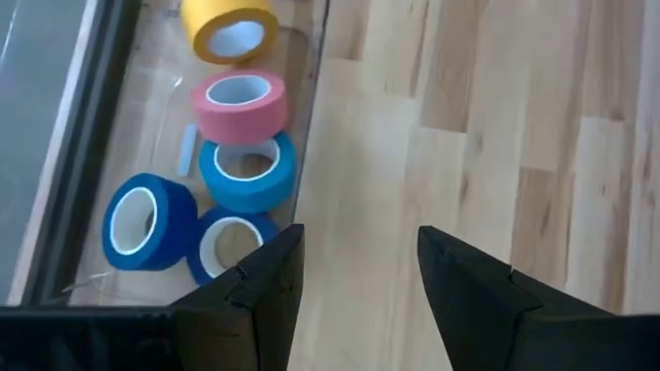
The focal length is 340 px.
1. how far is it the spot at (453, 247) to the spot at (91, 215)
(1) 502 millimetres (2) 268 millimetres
2
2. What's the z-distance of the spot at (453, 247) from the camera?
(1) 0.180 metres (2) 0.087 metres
2
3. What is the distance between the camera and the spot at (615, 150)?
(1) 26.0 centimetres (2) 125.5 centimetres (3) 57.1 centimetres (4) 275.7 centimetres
1
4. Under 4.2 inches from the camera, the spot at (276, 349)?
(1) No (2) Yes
2
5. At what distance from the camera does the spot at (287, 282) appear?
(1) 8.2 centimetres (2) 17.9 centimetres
1
